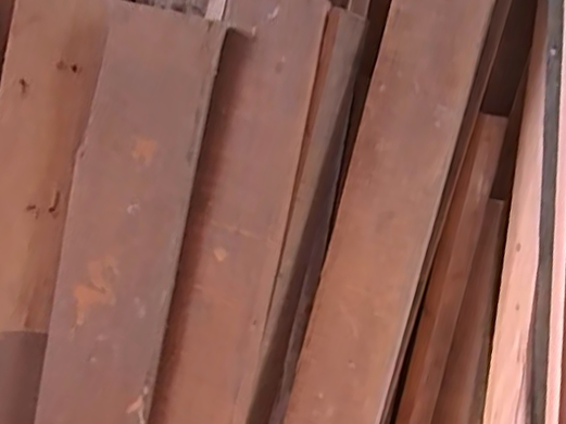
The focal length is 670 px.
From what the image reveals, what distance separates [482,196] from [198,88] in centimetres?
35.7

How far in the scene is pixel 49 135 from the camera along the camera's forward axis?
31.59 inches

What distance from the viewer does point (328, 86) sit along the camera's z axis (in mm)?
783

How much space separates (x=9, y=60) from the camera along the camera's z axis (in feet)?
2.603

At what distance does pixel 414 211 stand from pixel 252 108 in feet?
0.727

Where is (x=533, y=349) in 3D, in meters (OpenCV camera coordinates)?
(0.291, 0.159, 0.756)

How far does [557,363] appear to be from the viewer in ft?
2.519

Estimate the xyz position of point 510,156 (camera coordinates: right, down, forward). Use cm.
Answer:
(27.9, -6.9, 81.3)

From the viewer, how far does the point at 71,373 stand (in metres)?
0.833

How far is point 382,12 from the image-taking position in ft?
2.552

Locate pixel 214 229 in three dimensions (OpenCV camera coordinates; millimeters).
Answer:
(-80, 21, 804)

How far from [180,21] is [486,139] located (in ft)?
1.229

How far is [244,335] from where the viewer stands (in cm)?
78.3

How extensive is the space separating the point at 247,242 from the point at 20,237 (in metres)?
0.272

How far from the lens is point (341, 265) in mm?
787

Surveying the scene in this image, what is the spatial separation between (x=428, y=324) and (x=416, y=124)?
10.30 inches

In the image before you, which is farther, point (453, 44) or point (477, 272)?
point (477, 272)

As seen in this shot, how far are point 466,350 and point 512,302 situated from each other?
0.093 m

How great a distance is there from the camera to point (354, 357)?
2.584 ft
